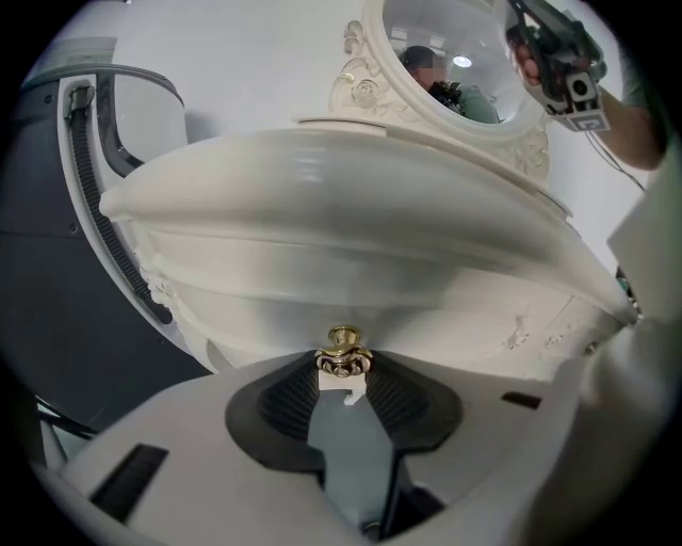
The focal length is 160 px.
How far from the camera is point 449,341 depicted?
101mm

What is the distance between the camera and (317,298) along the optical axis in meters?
0.089

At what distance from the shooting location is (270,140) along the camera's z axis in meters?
0.048

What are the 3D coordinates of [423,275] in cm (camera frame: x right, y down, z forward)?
(4.3, 0.1, 7.6)

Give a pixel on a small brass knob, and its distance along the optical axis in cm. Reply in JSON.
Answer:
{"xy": [343, 351], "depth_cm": 8.6}

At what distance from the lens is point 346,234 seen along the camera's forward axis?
0.221 feet

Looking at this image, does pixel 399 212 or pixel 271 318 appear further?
pixel 271 318

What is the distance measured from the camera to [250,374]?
60 mm

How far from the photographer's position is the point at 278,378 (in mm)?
61

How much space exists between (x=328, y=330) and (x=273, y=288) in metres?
0.043

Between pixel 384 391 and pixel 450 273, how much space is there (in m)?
0.073

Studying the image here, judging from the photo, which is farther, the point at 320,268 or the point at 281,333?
the point at 281,333

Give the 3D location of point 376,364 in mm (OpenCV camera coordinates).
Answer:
(21, 51, 83)

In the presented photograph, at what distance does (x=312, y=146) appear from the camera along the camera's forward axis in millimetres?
49

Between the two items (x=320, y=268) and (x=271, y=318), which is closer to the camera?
(x=320, y=268)

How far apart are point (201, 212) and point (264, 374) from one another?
0.084m

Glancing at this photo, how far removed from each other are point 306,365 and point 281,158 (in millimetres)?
96

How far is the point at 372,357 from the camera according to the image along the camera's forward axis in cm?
8.5
